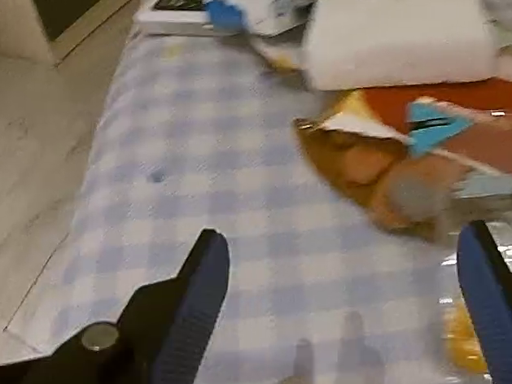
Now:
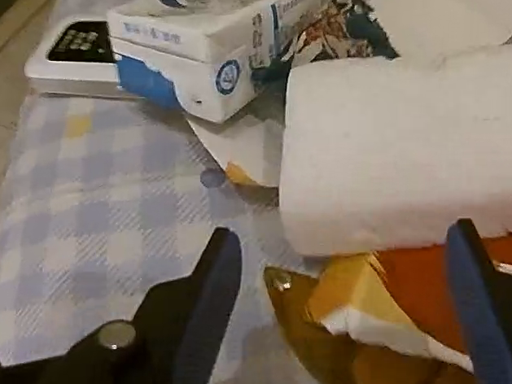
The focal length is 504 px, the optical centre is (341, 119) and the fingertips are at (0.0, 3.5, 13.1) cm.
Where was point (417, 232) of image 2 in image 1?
[384, 70]
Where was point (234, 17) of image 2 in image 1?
out of view
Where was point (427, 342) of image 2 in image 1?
[390, 131]
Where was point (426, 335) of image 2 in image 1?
[388, 126]
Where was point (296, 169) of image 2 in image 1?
[317, 42]
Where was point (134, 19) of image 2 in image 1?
out of view
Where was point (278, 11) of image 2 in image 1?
out of view
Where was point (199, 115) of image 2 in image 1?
[260, 33]
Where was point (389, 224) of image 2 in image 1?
[368, 68]
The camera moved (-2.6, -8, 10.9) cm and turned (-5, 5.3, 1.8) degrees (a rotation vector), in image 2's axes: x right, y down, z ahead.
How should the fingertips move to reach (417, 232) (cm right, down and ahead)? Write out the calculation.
In image 1: (384, 70)
Lens distortion: small
With the camera's turn undone = (384, 70) rotated by (5, -5.3, -1.8) degrees = (335, 25)
Parallax in y = 25 - 232 = -207 px
Pixels from centre = 25 - 119 = -94 px
Depth = (focal length * move down - pixels from centre * move ahead) / parallax = (504 * (-8) - (-94) * 10.9) / (-207) = (-4032 - (-1024.6)) / (-207) = -3007.4 / (-207) = 14.5 cm
Right of the camera = (x - centre x) * depth / focal length = (417 - 341) * 14.5 / 504 = 2.2 cm
Down from the camera = (y - centre y) * depth / focal length = (232 - 119) * 14.5 / 504 = 3.3 cm
Offset = (right, down, depth) - fingertips = (2.2, 3.3, 14.5) - (0.0, 3.5, 13.1) = (2.2, -0.2, 1.4) cm
If I closed now, would that point be between the fingertips? maybe
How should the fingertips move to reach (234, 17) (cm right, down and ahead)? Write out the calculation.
In image 1: out of view, so can't triangulate
Depth by eye ≈ 18.9 cm
Right of the camera ≈ -4.1 cm
Down from the camera ≈ -4.0 cm
Offset = (right, down, depth) - fingertips = (-4.1, -4.0, 18.9) - (0.0, 3.5, 13.1) = (-4.1, -7.5, 5.8) cm
If I closed now, would that point be between the fingertips? no
